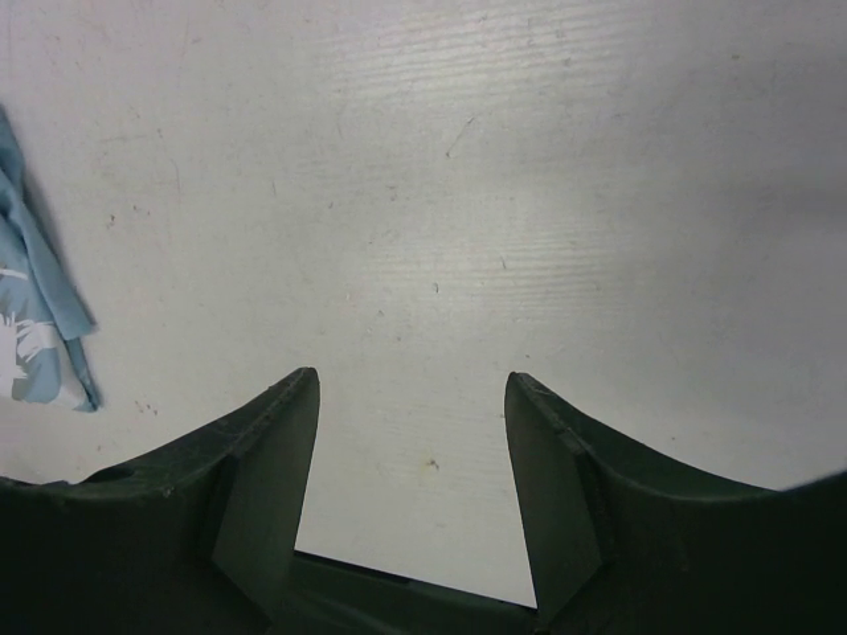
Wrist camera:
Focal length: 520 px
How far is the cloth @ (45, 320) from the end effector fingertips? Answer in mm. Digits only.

388

